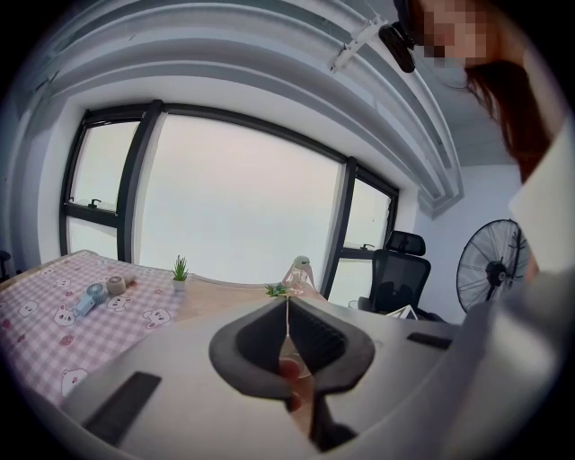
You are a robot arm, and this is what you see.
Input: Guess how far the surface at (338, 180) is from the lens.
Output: around 118.7 centimeters
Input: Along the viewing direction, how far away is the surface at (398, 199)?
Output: around 144.3 centimeters
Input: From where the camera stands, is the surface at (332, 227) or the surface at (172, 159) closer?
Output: the surface at (172, 159)
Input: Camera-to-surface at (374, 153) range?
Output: around 93.6 centimeters
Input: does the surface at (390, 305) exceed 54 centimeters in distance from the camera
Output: yes
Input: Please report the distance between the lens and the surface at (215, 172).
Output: around 84.5 centimeters
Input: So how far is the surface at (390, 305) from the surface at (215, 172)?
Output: around 167.1 centimeters
